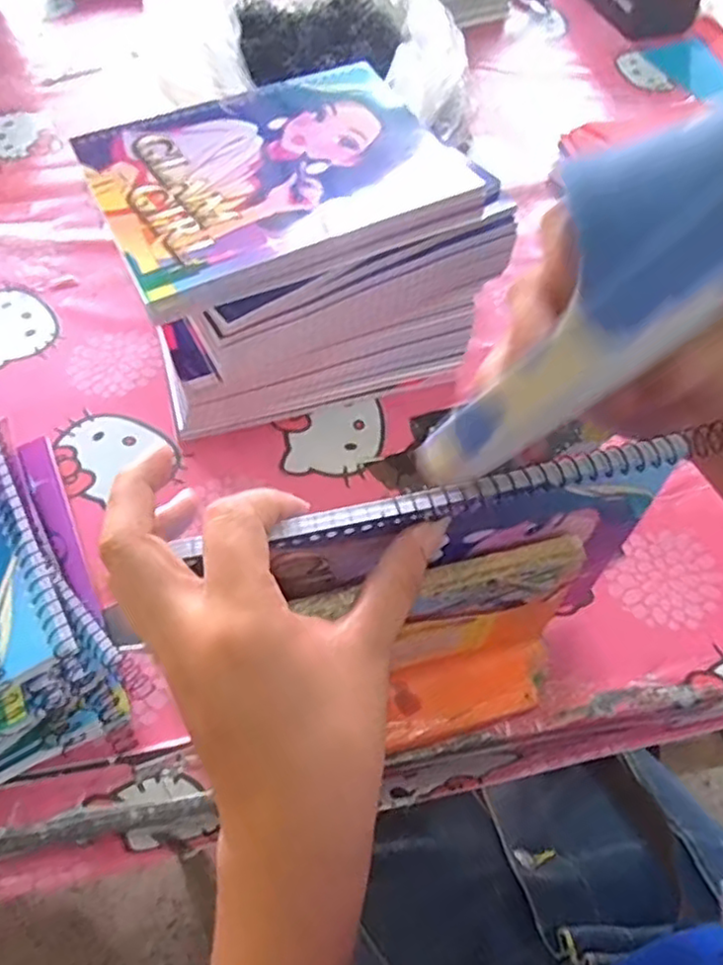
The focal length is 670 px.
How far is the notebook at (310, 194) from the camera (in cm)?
39.2
